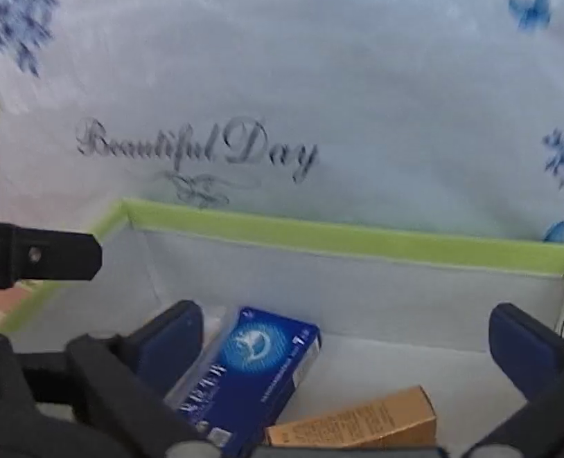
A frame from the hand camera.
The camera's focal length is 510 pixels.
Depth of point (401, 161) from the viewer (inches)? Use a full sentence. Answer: From where the picture was taken, point (401, 161) is about 9.9 in away.
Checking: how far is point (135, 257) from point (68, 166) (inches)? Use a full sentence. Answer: The distance separating point (135, 257) and point (68, 166) is roughly 3.3 in.
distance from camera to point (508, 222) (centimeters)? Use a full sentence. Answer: Point (508, 222) sits 24.7 cm from the camera.
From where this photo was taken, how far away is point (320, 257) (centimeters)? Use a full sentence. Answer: The z-distance from the camera to point (320, 257) is 29.0 cm.
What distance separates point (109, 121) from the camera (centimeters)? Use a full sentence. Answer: Relative to the camera, point (109, 121) sits at a depth of 31.2 cm.
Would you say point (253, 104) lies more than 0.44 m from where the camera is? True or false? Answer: False
